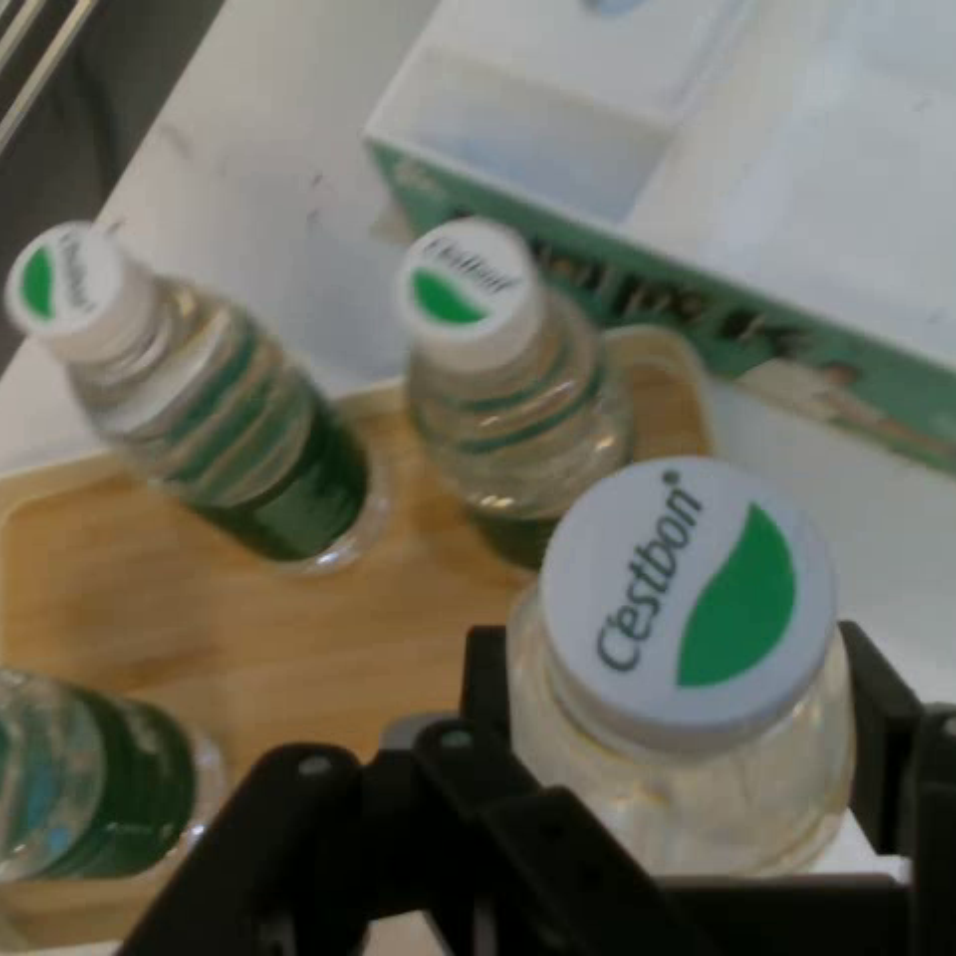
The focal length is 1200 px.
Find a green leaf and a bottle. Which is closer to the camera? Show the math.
Green leaf: at (741, 616), depth: about 14.2 cm
Bottle: at (514, 393), depth: about 29.4 cm
Depths: 14.2 < 29.4
Closer: green leaf
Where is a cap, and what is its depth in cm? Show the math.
Location: (688, 586)
Edges: (688, 459), (688, 751)
Size in pixels = 751 - 459 = 292 px
Actual size: about 3.7 cm
Distance = focal length * actual size / size in pixels = 1200 * 3.7 / 292 = 15.2 cm
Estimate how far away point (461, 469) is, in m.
0.324
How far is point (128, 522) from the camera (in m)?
0.494
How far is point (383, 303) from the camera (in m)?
0.499
